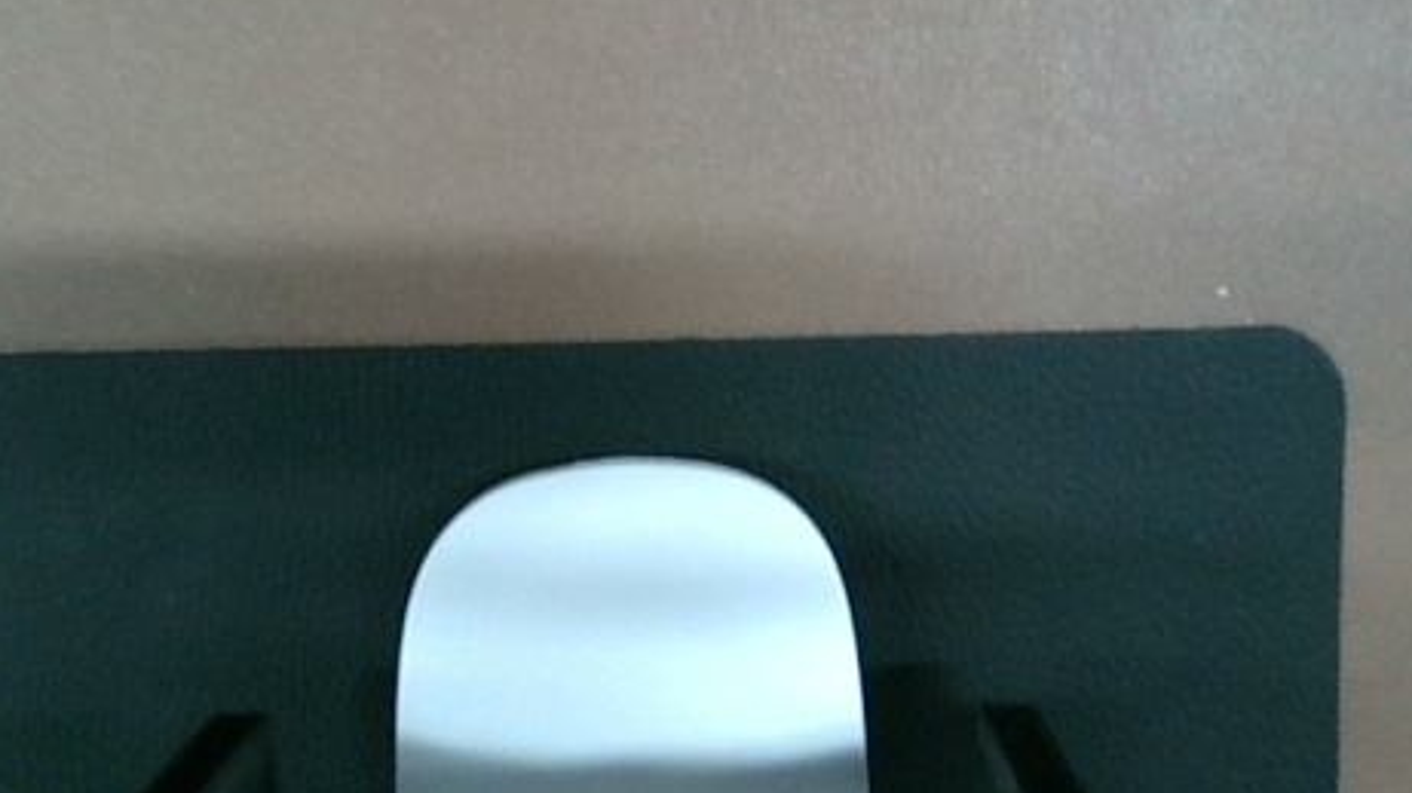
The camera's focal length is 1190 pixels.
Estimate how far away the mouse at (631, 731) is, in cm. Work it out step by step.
Real size ~ 5.8 cm
Edge pixels: (396, 731), (865, 731)
Size in the image = 865 - 396 = 469 px
Distance from the camera = focal length * real size / size in the image = 1190 * 5.8 / 469 = 14.7 cm
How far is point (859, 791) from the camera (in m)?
0.15
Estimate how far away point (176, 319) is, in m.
0.16
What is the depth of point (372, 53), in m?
0.15
